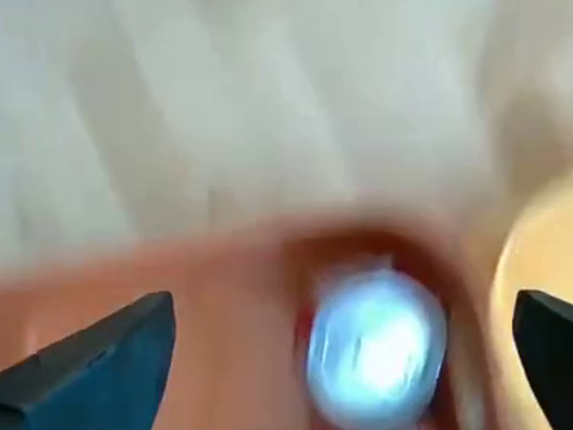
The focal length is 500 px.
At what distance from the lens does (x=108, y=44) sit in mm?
323

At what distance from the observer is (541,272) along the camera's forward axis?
0.316 meters

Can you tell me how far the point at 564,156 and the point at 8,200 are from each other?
1.197 ft

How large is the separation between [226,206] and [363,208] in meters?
0.089

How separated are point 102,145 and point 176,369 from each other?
0.499 ft

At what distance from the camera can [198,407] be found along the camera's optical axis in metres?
0.317

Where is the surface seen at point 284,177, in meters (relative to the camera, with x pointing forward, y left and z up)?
(0.322, 0.001, 0.024)

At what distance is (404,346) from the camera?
7.79 inches

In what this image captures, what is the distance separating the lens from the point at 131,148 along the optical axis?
12.69 inches

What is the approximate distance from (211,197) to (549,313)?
0.823 feet

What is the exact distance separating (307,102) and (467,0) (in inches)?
4.88

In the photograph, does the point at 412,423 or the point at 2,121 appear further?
the point at 2,121

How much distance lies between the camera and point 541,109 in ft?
1.056

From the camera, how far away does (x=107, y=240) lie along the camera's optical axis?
322mm

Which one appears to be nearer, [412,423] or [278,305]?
[412,423]

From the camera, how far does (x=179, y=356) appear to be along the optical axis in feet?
1.045

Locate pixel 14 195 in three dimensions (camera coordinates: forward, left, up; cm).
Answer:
(32.2, 17.5, 1.2)

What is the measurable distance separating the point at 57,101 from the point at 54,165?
0.041m

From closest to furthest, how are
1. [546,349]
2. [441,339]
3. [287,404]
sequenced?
[546,349], [441,339], [287,404]

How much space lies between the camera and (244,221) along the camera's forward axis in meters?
0.322

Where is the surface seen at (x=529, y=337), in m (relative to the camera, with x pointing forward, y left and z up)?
(0.101, -0.051, -0.026)

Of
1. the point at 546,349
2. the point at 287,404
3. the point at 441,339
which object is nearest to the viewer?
the point at 546,349

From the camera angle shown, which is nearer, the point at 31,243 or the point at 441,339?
the point at 441,339
